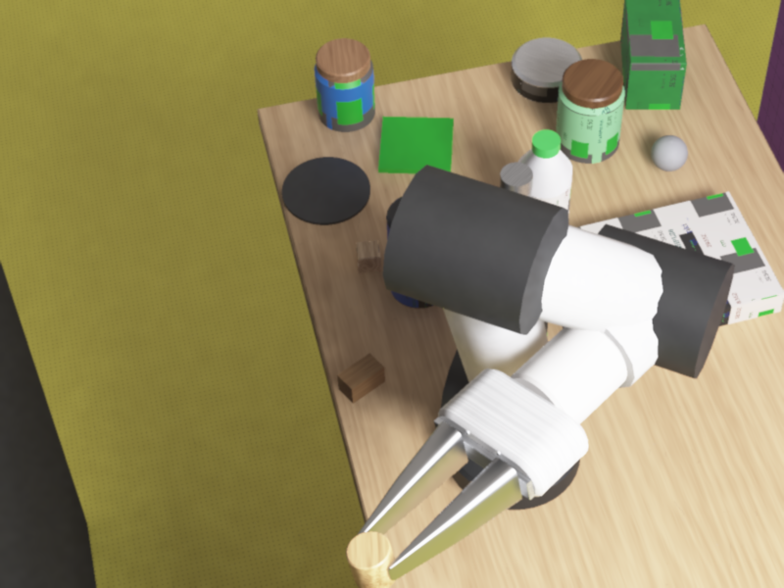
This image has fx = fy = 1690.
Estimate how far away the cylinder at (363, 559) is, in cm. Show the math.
True size: about 3.6 cm
Endpoints: (347, 559), (394, 559)
Size in pixels = 394 - 347 = 47 px
Depth = focal length * true size / size in pixels = 1690 * 3.6 / 47 = 129.4 cm
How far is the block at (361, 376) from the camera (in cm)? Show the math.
True size: about 4.9 cm
Endpoints: (341, 391), (380, 364)
Size in pixels = sqrt((380 - 341)^2 + (391 - 364)^2) = 47 px
Depth = focal length * true size / size in pixels = 1690 * 4.9 / 47 = 176.2 cm
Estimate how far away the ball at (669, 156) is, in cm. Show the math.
True size: about 4.0 cm
Endpoints: (669, 135), (669, 171)
Size in pixels = 171 - 135 = 36 px
Depth = focal length * true size / size in pixels = 1690 * 4.0 / 36 = 187.8 cm
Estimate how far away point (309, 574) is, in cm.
259.0
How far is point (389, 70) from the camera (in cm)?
327.1
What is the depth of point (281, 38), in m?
3.33
